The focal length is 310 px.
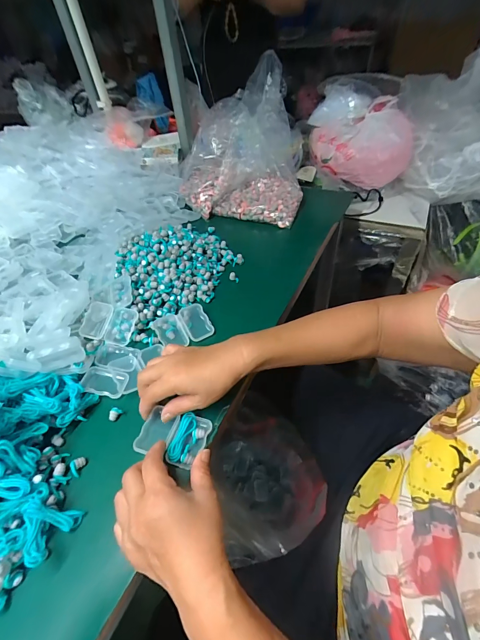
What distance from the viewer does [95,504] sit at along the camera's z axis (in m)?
0.313

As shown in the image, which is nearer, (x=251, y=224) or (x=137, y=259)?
(x=137, y=259)

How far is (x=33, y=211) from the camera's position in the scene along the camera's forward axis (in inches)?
24.48

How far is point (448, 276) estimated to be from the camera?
0.897m

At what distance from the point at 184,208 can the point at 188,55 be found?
0.351 meters

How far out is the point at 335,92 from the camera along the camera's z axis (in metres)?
0.814

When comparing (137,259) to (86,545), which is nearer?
(86,545)

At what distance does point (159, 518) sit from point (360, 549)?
0.736ft

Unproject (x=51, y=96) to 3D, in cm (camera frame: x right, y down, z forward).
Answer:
(-60.0, -70.8, 97.3)

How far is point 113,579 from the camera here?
10.60 inches

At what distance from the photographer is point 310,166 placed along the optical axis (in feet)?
2.850

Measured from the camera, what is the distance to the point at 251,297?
0.523m

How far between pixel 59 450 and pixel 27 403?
65 millimetres

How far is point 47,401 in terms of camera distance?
350 millimetres

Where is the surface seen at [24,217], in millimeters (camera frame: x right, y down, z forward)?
(-427, -203, 607)

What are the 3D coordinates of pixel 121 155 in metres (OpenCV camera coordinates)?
(-0.309, -0.430, 0.801)

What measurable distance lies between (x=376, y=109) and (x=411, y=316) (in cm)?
71.7

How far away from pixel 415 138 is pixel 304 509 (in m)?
1.019

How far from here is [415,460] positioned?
29.2 cm

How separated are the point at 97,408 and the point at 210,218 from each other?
1.575 feet

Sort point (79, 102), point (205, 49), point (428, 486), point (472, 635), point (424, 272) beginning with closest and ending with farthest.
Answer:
point (472, 635) < point (428, 486) < point (424, 272) < point (79, 102) < point (205, 49)

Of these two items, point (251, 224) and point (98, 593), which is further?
point (251, 224)

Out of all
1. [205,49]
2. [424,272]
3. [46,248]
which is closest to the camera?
[46,248]
